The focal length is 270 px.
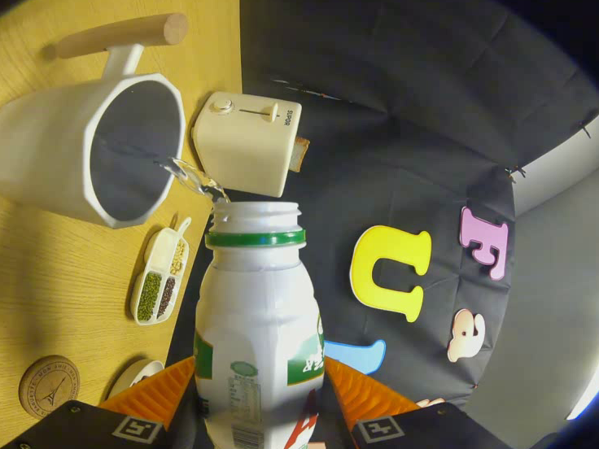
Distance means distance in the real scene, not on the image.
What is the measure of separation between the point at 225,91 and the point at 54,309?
506 millimetres

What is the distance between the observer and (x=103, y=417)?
0.152 ft

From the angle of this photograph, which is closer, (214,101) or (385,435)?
(385,435)

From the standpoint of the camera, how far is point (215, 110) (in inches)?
13.75

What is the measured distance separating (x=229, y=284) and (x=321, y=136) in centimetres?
83.3

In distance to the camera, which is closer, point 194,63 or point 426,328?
point 194,63

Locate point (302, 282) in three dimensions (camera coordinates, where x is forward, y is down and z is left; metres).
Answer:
(0.100, 0.025, -0.001)

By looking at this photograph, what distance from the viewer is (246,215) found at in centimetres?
9.4

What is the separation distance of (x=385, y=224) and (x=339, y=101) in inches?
20.62

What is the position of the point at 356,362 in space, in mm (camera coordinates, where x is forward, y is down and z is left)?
(716, 482, -196)

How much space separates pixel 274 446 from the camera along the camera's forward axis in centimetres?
8.2

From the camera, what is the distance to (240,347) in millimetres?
84

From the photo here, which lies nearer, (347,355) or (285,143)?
(285,143)

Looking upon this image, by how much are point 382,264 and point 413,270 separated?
118mm

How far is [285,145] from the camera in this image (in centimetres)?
36.2

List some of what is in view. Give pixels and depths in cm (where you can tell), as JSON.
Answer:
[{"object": "seed tray", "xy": [159, 275], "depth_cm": 33.9}, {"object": "coaster", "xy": [49, 387]}, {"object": "cup", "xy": [86, 150]}]

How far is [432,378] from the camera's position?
0.75 meters

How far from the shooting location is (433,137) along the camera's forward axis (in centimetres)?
91.3
